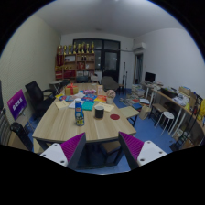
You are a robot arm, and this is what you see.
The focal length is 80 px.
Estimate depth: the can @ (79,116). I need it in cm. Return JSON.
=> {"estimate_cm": 55.6}
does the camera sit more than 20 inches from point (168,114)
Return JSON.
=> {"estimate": true}
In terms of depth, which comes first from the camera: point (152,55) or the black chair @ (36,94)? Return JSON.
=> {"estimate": "black chair @ (36,94)"}
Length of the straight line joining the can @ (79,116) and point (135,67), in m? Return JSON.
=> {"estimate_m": 4.238}
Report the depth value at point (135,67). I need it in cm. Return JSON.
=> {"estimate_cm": 375.9}
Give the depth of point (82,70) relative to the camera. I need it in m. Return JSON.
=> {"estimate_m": 3.454}
